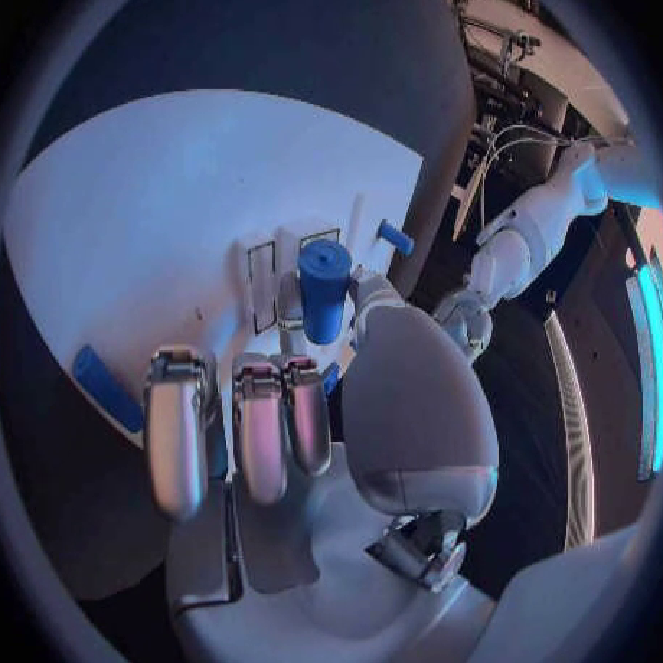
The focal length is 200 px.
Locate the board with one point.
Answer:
(163, 218)

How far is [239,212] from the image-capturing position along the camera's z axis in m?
0.096

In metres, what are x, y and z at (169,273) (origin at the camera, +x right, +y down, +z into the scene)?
(-0.083, -0.024, 0.078)

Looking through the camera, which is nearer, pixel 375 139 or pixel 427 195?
pixel 375 139

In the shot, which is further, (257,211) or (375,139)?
(375,139)

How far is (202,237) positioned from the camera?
85mm

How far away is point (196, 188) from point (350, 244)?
5.95 inches

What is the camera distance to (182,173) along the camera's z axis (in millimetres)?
62

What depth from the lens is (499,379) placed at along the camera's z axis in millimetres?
1020

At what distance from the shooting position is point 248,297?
0.123m

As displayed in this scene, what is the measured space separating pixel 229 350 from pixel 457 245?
1.911 m

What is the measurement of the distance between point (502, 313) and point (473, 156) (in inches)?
46.00

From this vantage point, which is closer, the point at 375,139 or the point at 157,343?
the point at 157,343

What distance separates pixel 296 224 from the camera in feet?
0.433

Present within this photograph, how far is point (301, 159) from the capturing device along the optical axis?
10.7 cm

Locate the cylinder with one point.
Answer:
(325, 287)

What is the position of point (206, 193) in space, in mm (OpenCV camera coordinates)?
(-62, -55, 76)

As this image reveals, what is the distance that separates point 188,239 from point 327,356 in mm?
251

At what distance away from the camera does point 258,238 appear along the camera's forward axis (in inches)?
4.49
